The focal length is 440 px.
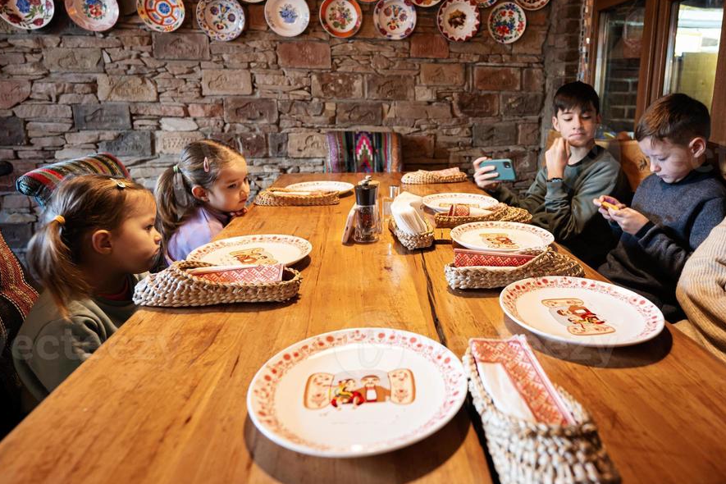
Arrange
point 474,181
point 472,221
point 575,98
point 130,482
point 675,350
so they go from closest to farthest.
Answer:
point 130,482 → point 675,350 → point 472,221 → point 575,98 → point 474,181

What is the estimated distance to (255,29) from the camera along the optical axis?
3109 mm

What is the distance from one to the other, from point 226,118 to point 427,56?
5.05 feet

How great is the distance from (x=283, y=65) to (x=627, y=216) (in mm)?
2623

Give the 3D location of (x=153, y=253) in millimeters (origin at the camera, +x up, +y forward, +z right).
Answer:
(-17, 1340, -557)

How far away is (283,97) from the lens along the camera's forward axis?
128 inches

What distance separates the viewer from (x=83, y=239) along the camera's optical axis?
1.24 meters

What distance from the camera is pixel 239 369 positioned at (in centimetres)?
80

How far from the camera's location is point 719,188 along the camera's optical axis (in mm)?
1319

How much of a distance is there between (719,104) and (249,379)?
2.15 meters

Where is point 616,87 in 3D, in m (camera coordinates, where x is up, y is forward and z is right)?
(1.04, 2.67, 1.72)

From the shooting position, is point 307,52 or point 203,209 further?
point 307,52

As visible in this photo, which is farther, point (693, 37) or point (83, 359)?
point (693, 37)

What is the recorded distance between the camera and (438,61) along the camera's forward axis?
123 inches

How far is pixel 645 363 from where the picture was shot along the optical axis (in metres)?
0.72

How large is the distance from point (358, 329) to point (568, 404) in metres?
0.36

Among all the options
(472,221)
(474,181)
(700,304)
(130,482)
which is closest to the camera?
(130,482)

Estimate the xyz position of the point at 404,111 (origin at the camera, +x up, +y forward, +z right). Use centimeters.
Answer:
(101, 326, 33)

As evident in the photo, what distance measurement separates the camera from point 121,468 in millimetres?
616

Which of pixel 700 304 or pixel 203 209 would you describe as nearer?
pixel 700 304

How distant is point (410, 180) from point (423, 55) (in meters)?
1.51

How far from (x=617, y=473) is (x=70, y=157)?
3.81 m

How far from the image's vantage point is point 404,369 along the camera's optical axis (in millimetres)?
725
